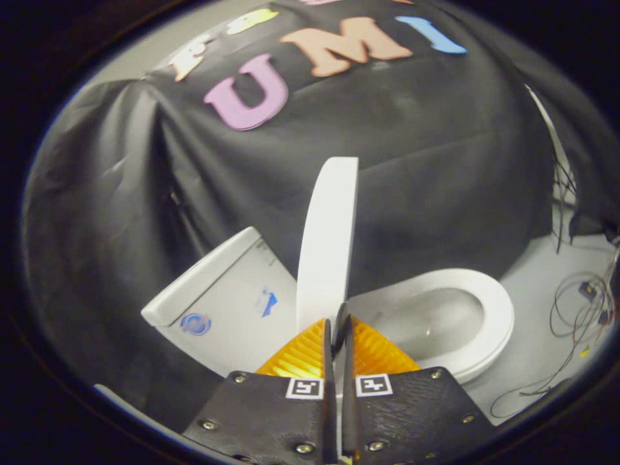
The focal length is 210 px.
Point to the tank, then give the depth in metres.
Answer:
(220, 297), 0.321 metres

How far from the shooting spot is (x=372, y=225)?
0.66 metres

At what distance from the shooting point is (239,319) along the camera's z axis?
326mm

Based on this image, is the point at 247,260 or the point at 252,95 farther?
the point at 252,95

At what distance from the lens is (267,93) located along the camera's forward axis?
58.4 centimetres

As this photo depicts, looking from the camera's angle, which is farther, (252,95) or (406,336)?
(252,95)

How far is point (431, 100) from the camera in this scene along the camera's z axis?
0.45 meters

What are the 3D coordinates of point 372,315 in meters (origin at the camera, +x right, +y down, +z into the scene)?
(0.136, 0.211, 0.421)

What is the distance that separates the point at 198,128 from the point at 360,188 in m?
0.72

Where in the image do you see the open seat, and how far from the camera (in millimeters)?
(485, 303), 251 millimeters

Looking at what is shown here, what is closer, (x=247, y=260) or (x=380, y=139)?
(x=247, y=260)

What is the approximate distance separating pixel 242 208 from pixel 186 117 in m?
0.57

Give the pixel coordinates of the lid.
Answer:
[327, 239]

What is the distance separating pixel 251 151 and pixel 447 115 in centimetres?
66.7

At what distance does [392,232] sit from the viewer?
645 mm

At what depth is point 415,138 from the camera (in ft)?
1.69

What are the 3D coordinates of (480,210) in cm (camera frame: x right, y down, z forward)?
(54.8, -9.2, 52.5)

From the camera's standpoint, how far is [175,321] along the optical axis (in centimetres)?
23.7

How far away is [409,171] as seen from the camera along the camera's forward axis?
21.98 inches

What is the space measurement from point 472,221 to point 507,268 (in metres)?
0.34
